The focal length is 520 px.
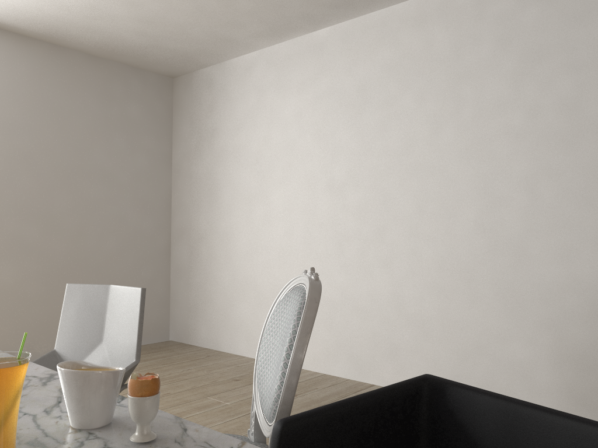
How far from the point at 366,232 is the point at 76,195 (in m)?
2.29

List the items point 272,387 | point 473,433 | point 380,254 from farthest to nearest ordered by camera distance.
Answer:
point 380,254 → point 272,387 → point 473,433

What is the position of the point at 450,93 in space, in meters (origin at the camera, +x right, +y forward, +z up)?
(0.87, 2.97, 0.75)

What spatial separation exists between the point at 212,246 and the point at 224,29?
170 centimetres

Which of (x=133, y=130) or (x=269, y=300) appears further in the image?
(x=133, y=130)

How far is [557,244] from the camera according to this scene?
258 cm

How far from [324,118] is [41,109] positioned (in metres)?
2.10

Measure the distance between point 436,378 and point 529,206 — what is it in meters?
1.79

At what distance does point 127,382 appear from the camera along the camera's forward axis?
3.26 m

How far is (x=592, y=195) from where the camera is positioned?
248cm

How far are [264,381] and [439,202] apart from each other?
1998 millimetres

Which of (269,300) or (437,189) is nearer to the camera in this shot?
(437,189)

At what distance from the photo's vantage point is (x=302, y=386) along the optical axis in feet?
10.5

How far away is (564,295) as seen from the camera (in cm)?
255

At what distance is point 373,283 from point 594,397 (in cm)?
132

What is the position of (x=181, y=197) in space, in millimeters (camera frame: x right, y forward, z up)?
(-1044, 4596, 236)

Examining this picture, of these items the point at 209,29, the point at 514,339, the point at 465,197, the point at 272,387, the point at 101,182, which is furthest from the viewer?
the point at 101,182

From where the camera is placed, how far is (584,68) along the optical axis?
99.3 inches

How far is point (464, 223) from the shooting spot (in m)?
2.89

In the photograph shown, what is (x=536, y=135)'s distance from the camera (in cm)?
266

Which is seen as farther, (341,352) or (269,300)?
(269,300)

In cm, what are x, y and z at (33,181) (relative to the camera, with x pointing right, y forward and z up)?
(-194, 378, 31)

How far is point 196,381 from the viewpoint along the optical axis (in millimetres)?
3296
